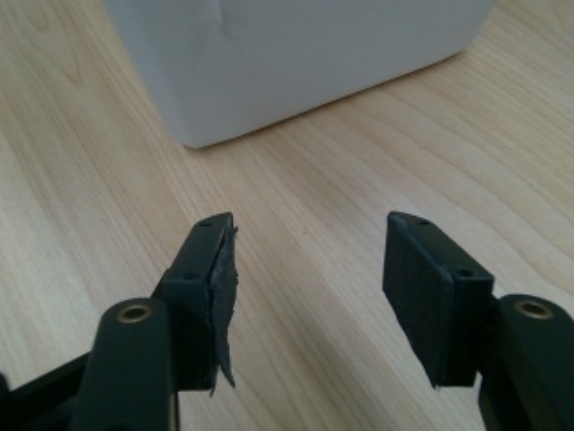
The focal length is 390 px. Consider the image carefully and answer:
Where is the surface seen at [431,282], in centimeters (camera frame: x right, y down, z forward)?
(2.8, 1.3, 7.6)

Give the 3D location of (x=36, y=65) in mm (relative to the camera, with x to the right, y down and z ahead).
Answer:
(-130, -78, 198)

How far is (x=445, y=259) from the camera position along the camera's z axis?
76 millimetres

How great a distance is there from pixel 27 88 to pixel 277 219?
0.14m

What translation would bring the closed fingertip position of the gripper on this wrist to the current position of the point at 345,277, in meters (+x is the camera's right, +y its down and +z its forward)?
(0.015, 0.017, 0.035)

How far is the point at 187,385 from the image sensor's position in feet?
0.24

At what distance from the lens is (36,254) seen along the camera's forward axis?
0.501ft

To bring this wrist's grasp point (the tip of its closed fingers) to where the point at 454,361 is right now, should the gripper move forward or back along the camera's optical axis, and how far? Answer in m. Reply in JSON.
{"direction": "back", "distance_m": 0.039}

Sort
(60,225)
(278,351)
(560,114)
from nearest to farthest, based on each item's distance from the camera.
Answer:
(278,351)
(60,225)
(560,114)

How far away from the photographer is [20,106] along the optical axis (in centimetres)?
18.6

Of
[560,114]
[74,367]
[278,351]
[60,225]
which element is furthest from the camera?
[560,114]

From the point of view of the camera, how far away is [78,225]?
6.22 inches

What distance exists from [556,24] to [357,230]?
16.2 cm

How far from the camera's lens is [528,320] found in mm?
64

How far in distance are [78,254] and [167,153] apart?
0.183 feet

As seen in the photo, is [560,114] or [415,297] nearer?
[415,297]

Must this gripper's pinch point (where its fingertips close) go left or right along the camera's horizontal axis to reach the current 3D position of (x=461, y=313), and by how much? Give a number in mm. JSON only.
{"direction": "right", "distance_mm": 25}

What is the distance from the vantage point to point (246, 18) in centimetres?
11.5

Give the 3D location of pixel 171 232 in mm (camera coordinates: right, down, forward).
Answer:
(-47, 7, 156)

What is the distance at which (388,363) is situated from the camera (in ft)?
0.44

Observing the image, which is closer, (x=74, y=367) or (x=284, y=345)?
(x=74, y=367)

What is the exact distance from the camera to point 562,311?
6.6 centimetres

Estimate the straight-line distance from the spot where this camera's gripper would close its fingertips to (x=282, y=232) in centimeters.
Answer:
4.4

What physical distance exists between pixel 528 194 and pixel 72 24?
0.24m

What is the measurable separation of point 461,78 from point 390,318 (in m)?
0.12

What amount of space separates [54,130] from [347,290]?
0.15m

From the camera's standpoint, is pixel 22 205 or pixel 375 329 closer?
pixel 375 329
